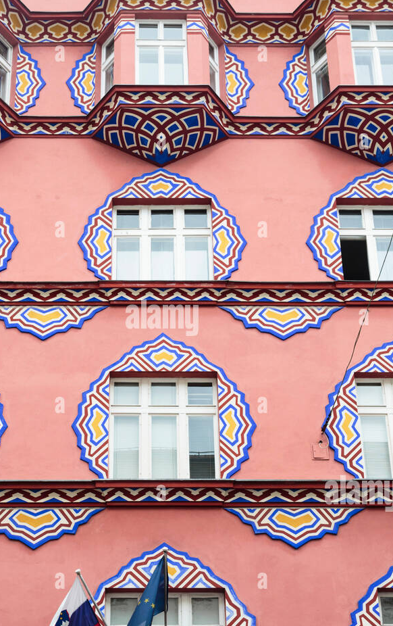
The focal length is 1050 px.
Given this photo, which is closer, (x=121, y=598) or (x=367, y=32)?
(x=121, y=598)

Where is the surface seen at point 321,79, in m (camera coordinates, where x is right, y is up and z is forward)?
(2.41, 4.52, 20.56)

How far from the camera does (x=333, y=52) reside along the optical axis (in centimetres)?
2000

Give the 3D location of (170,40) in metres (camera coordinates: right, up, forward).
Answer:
(-0.50, 5.20, 20.24)

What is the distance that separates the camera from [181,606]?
49.5ft

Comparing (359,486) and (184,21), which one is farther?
(184,21)

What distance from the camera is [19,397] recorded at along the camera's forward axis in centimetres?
1650

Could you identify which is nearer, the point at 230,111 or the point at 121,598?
the point at 121,598

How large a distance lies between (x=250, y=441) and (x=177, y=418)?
126cm

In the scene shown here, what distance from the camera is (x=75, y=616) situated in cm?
1334

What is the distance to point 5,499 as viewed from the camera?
15653mm

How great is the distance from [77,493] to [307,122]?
8.34 m

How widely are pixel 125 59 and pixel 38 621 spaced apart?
34.3ft

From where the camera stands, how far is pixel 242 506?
619 inches

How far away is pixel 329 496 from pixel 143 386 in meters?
3.46

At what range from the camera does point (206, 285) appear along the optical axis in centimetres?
1768

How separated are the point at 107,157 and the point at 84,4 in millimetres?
4123

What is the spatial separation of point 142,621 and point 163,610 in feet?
1.78

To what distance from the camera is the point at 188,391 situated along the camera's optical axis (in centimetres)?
1699

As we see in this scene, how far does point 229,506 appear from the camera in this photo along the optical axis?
15.7 metres

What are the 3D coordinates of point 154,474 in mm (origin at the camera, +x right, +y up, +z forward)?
(-647, -2523, 16238)
